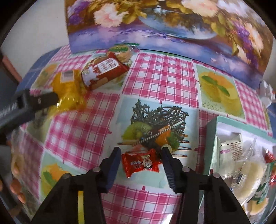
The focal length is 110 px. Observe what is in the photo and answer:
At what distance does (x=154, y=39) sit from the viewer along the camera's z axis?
0.600ft

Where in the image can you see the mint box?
(211, 138)

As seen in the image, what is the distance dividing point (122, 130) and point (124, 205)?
102mm

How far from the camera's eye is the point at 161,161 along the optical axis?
122 millimetres

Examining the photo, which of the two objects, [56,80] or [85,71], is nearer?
[56,80]

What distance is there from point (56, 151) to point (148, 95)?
0.577 feet

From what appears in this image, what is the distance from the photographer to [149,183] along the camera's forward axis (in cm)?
11.2

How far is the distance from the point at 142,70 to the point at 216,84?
0.508ft

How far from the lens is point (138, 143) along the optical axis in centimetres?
13.2

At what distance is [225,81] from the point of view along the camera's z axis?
0.169m

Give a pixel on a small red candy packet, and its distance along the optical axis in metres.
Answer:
[140,165], 0.115 metres

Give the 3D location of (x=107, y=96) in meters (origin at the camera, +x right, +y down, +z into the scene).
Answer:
(-0.053, -0.041, 0.162)

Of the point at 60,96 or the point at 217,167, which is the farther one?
the point at 60,96

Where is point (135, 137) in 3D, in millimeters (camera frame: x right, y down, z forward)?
(-5, 21, 135)

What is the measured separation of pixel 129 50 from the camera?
0.183m

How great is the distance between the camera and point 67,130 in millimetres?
143

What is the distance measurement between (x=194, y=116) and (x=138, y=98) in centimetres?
8.8

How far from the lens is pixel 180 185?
0.063 meters

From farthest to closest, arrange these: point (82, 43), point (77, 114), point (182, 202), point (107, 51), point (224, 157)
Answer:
point (82, 43) > point (107, 51) > point (77, 114) > point (224, 157) > point (182, 202)
